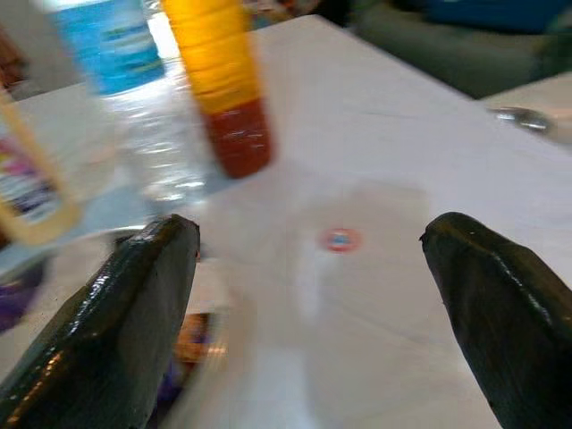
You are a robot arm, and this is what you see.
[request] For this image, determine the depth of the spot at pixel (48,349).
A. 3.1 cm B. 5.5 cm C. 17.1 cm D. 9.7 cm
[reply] B.
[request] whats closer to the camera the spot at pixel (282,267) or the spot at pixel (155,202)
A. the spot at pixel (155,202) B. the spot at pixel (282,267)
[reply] B.
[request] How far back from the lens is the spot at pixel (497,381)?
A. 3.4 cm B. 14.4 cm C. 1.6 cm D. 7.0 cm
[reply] D.
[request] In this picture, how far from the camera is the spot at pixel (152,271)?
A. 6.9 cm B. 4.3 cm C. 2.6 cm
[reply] A.
